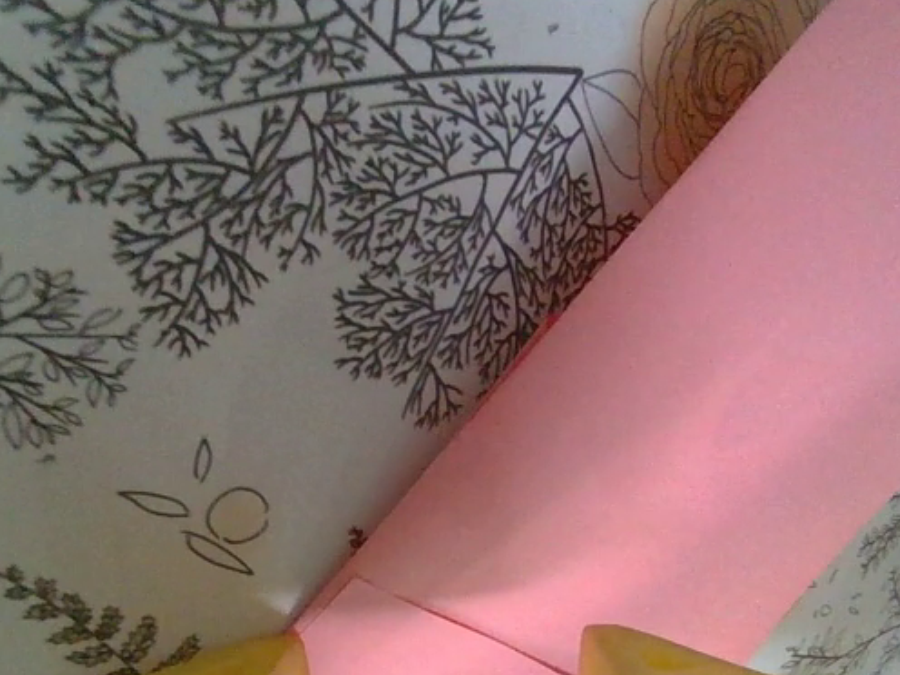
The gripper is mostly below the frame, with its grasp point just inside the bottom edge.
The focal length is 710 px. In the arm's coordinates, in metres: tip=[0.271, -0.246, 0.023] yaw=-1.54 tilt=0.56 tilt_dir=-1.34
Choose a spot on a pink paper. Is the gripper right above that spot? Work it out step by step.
Pink paper: pixel (790, 332)
Where the gripper would land: (416, 638)
Error right in the picture ≈ 0.065 m
Error up in the picture ≈ 0.036 m
Picture right, in the arm's axes = (cos(yaw), sin(yaw)) = (cos(-1.54), sin(-1.54)) = (0.031, -1.000)
Picture up, in the arm's axes = (-sin(yaw), cos(yaw)) = (1.000, 0.031)
Move = error right × picture right + error up × picture up = 0.065 × (0.031, -1.000) + 0.036 × (1.000, 0.031) = (0.038, -0.064) m
Target = tip + move = (0.271, -0.246) + (0.038, -0.064) = (0.309, -0.310) m
Length of the move = √(0.038² + (-0.064)²) = 0.074 m
Lined up (within 0.02 m)? 0.074 ≥ 0.02, so no
